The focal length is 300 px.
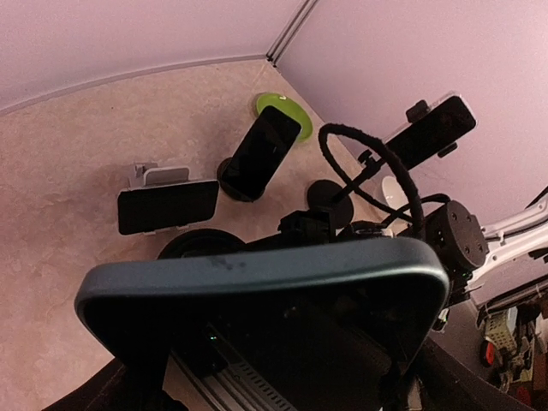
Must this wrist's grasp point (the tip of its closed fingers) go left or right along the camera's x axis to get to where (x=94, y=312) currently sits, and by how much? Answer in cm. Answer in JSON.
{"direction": "left", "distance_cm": 3.8}

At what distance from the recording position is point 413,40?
1.997 ft

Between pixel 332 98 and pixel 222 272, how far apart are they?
2.825 feet

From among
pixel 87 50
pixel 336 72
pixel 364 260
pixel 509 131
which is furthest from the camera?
pixel 336 72

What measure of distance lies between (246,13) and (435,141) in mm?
535

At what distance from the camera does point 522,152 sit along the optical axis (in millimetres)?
536

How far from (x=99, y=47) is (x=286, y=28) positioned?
548 millimetres

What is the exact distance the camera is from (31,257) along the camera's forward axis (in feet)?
0.99

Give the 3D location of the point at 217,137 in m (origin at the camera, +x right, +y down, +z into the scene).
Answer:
(-0.111, -0.133, 0.570)

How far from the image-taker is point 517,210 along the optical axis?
589mm

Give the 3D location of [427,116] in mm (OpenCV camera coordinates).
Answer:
(210, -124, 368)

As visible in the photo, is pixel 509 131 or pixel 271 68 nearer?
pixel 509 131

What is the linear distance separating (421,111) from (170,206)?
0.37 m

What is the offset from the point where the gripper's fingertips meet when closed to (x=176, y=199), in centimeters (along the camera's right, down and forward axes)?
(-13.2, -6.0, 29.5)

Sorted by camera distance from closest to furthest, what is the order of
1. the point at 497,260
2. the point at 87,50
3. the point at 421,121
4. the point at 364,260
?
the point at 364,260 < the point at 497,260 < the point at 421,121 < the point at 87,50

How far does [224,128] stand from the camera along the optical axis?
0.59m

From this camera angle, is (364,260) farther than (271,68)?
No

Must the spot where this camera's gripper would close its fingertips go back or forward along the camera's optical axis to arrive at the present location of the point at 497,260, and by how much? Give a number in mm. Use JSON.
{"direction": "forward", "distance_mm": 163}

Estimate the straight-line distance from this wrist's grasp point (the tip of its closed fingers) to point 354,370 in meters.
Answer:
0.03

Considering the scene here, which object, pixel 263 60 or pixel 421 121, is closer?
pixel 421 121

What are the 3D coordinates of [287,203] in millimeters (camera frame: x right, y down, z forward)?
(23, -5, 576)

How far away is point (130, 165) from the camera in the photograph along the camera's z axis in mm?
447

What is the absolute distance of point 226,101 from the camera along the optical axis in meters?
0.64

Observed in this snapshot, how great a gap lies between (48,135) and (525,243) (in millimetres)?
684

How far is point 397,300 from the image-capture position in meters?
0.06

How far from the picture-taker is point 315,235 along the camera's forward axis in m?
0.21
